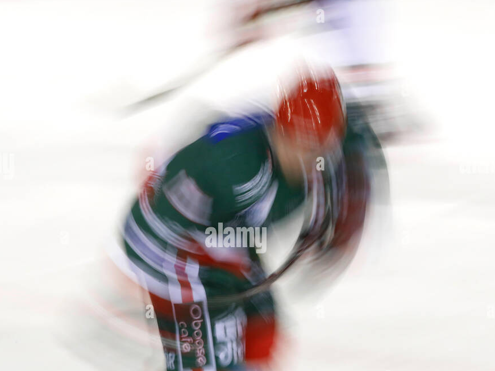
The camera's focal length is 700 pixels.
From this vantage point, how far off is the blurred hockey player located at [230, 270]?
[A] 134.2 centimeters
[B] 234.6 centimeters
B
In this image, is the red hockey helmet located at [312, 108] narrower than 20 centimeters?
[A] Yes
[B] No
B
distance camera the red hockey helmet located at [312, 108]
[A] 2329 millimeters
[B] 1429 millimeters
A
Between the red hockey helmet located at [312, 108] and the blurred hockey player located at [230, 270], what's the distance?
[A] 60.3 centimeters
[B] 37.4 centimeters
A
